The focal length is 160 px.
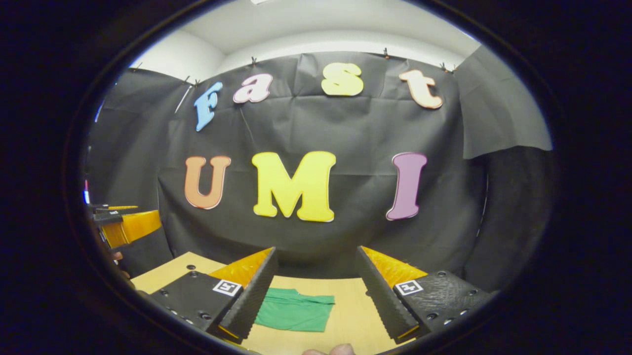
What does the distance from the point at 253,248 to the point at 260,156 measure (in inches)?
18.60

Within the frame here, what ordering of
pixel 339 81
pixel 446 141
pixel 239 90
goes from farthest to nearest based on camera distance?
pixel 239 90 → pixel 339 81 → pixel 446 141

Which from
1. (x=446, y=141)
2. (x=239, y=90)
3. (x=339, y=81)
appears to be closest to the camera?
(x=446, y=141)

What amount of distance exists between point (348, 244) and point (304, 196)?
0.294m

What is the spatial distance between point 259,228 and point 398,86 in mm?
1021

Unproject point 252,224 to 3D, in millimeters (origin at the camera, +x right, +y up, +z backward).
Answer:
(-278, -205, -634)

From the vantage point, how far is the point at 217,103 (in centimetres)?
69.8

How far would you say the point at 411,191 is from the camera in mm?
547

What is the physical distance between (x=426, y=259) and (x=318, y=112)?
2.944 ft

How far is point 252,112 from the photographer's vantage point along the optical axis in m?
0.651

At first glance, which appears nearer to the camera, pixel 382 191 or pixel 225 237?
pixel 382 191

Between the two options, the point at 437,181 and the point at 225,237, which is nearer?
the point at 437,181

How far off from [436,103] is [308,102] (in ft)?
2.117

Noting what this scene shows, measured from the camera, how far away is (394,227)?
0.586 metres

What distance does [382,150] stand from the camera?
573 mm

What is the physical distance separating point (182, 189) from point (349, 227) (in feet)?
2.928

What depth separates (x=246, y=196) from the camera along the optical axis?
639 mm

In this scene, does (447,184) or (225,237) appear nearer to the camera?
(447,184)

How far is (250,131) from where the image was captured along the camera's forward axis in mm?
650

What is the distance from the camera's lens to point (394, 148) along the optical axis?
56.4 cm

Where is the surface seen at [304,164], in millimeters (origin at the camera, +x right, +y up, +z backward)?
(-46, 78, -611)

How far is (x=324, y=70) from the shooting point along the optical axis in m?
0.625

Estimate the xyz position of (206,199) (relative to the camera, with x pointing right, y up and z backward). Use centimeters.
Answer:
(-54.0, -9.6, -64.2)
